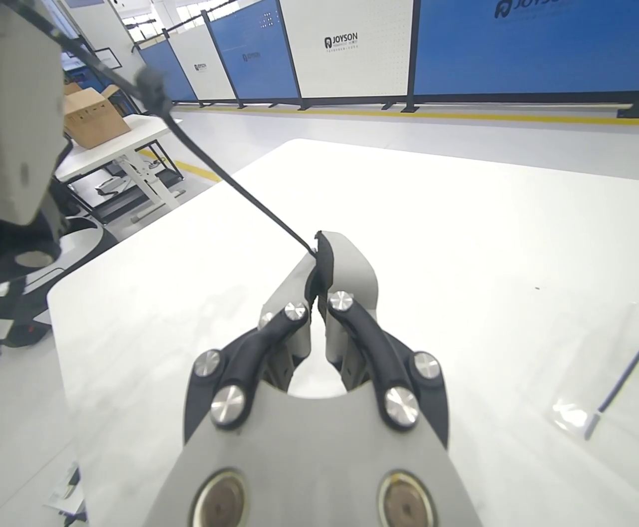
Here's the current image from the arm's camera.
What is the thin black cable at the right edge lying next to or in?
A clear plastic bag
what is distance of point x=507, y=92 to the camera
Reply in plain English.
1546 mm, roughly.
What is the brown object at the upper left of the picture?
An open cardboard box
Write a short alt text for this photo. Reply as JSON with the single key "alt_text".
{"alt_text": "A robot gripper holding a thin black cable above a white table, with blue and white partition panels in the background"}
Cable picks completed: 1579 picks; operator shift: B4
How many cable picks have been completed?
1579 picks
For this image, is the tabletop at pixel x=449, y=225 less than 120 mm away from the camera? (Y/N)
N
